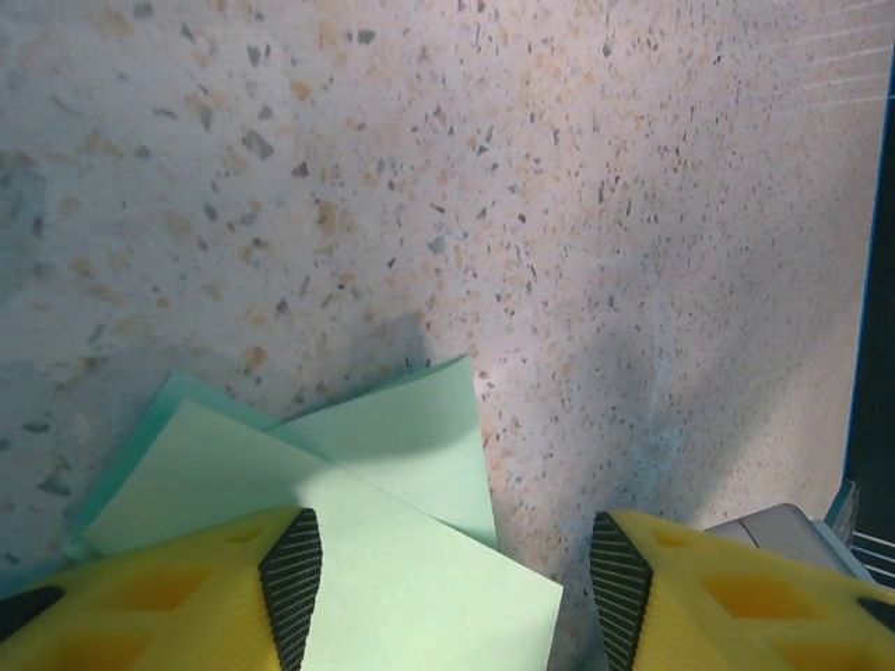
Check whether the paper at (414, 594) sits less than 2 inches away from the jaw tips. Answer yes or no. Yes
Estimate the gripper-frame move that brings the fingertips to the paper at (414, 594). Left: 0.3 inches; down: 1.1 inches; forward: 0.4 inches
